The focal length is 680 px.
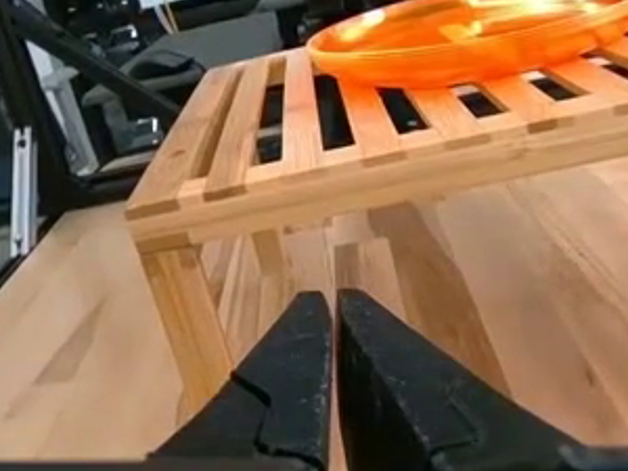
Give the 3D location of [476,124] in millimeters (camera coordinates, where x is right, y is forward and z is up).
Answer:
(54, 231, 38)

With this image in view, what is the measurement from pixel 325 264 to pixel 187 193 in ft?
1.046

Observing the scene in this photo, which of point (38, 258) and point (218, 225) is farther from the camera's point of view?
point (38, 258)

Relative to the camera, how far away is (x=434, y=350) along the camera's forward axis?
0.084 m

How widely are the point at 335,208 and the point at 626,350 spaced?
0.742ft

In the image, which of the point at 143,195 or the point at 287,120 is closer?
the point at 143,195

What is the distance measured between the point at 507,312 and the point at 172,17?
3133 millimetres

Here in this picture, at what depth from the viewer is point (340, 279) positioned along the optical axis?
0.514 metres

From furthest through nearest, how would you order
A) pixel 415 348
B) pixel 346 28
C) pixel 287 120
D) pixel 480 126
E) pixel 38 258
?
pixel 38 258 → pixel 346 28 → pixel 287 120 → pixel 480 126 → pixel 415 348

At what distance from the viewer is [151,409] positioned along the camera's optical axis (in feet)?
1.339

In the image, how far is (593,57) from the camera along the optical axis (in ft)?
0.931

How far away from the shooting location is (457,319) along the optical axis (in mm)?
434

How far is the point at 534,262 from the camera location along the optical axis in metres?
0.481

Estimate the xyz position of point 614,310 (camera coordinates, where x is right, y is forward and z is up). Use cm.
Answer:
(17.4, 40.9, -4.3)

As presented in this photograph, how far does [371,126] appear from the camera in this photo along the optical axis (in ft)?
0.822

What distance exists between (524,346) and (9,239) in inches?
23.42

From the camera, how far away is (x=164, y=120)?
74.1 centimetres
